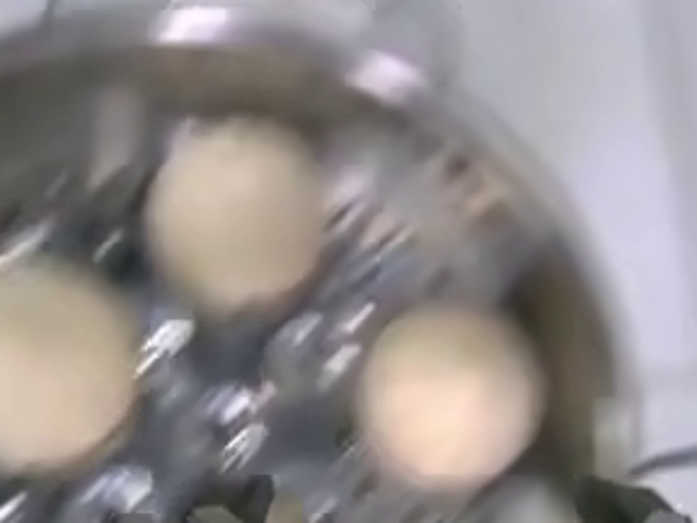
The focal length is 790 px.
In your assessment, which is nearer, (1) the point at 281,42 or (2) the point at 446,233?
(1) the point at 281,42

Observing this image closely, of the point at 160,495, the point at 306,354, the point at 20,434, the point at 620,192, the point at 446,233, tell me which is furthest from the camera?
the point at 620,192

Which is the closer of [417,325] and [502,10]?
[417,325]

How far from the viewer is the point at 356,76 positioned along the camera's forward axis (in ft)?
1.073

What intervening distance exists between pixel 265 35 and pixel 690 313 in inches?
15.62

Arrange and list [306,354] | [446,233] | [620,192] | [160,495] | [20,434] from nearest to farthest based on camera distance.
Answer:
[20,434] < [160,495] < [306,354] < [446,233] < [620,192]

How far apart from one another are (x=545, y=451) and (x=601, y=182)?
33.9 centimetres

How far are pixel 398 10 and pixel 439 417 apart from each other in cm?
39.9

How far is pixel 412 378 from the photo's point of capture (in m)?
0.307

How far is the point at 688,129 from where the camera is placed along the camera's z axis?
2.066 feet

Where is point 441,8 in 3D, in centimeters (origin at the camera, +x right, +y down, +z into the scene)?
(7.3, -19.6, 62.3)

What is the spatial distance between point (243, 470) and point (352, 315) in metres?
0.082

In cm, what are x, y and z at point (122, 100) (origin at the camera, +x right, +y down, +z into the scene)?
(-9.6, -6.8, 34.6)

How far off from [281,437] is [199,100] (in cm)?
15.1

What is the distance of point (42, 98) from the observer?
0.325 metres

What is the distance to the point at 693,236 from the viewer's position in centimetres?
59.5

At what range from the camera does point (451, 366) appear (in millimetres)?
302

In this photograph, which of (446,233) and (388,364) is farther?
(446,233)

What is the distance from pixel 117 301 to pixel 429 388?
0.123 m

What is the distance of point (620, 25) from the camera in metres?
0.662

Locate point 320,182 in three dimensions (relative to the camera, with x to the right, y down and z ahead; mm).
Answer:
(-12, -33, 344)

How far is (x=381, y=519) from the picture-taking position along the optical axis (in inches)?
12.61

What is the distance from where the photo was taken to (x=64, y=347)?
10.97 inches
